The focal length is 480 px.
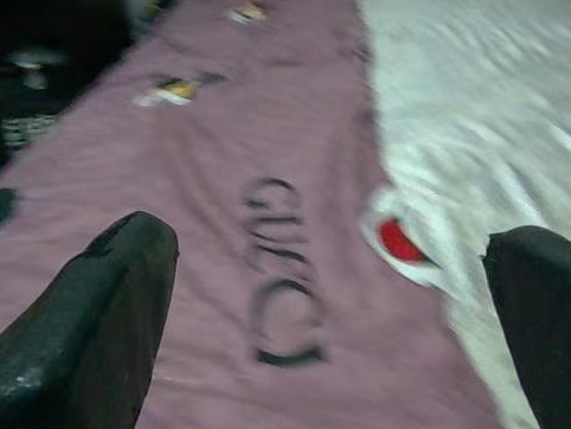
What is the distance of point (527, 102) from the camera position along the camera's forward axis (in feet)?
1.819

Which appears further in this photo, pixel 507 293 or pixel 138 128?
pixel 138 128

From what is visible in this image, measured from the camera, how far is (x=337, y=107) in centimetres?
50.8

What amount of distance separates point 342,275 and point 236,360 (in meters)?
0.088

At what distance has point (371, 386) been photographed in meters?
0.232

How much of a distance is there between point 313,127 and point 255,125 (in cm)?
7.1

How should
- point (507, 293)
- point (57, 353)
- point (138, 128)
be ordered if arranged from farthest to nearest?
point (138, 128) → point (507, 293) → point (57, 353)

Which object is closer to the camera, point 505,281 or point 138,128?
point 505,281

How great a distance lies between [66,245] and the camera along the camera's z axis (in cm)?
36.4

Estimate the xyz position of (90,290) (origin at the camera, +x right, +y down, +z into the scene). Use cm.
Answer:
(-2.7, 1.1, 6.8)

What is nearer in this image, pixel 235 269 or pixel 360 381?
pixel 360 381

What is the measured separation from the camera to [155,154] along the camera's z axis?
488mm

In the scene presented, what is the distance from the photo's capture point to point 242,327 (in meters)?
0.254

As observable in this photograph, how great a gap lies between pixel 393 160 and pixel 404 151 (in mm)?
23

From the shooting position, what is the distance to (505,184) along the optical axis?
41.3 cm

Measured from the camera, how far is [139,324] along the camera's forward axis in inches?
3.12

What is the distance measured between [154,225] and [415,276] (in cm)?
23.1

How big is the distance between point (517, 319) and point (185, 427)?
0.145m

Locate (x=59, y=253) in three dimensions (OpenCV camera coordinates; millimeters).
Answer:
(-164, 28, 357)

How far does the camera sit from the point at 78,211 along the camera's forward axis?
1.354 feet

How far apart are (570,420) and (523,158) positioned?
42.3cm

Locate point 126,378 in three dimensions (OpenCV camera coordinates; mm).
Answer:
(-24, 25, 74)

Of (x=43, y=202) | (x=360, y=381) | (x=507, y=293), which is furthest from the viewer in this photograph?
(x=43, y=202)
